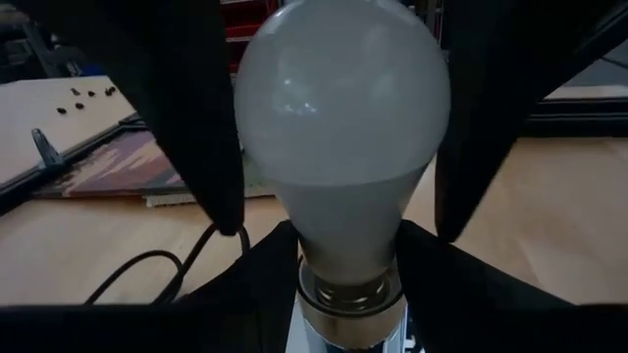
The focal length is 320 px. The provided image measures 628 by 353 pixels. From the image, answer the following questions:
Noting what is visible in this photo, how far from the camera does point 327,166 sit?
0.069 metres

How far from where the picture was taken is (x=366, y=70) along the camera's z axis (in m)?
0.063

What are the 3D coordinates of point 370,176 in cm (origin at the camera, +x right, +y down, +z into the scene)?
(1.2, 0.0, 7.0)

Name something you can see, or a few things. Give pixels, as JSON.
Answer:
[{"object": "black cord", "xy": [181, 277]}]

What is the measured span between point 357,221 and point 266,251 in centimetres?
2.4

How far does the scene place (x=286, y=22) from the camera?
0.067 metres

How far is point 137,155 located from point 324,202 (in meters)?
0.365

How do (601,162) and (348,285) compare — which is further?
(601,162)

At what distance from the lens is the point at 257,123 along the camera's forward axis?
7.2 centimetres

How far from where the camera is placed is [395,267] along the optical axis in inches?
4.53

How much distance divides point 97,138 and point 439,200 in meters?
0.479

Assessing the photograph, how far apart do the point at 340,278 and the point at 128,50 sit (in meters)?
0.086

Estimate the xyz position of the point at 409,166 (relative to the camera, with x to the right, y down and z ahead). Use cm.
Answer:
(2.1, -0.3, 7.2)

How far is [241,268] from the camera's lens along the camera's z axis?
0.233ft

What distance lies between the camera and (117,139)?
1.415ft

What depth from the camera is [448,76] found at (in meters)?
0.075

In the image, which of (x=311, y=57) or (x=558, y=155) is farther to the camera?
(x=558, y=155)

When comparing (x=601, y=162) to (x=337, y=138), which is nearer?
(x=337, y=138)
